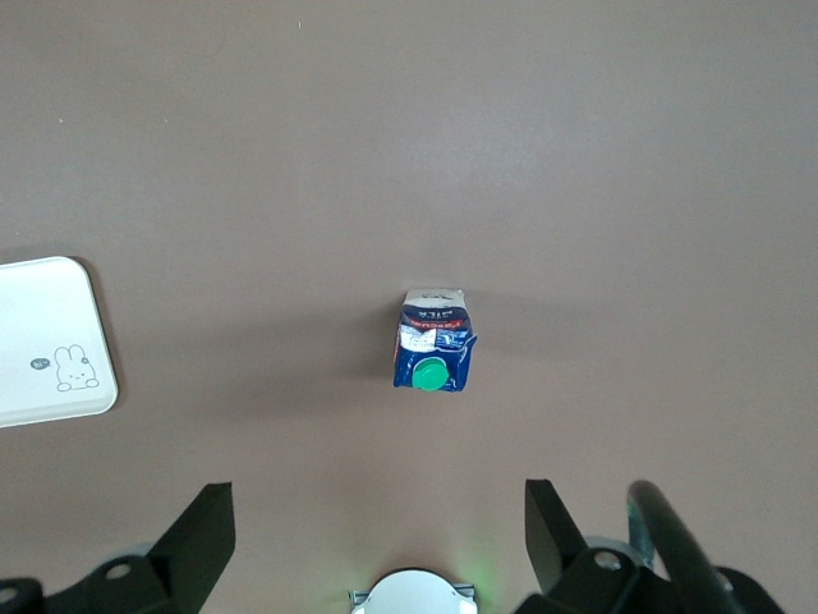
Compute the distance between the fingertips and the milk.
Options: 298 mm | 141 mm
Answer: 298 mm
